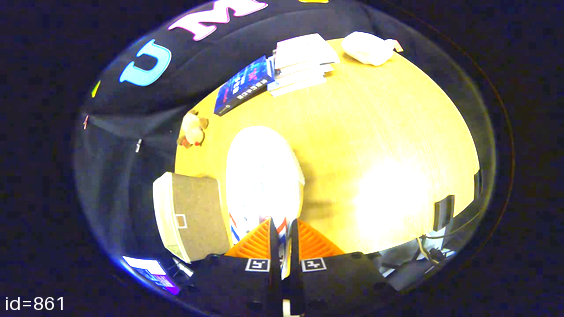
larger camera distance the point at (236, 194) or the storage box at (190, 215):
The storage box at (190, 215).
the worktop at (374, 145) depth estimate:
24.4 centimeters.
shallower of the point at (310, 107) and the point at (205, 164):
The point at (310, 107).
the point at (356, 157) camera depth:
25.8 centimeters.
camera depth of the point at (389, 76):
24.1 centimeters.
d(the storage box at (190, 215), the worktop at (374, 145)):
45.1 centimeters.
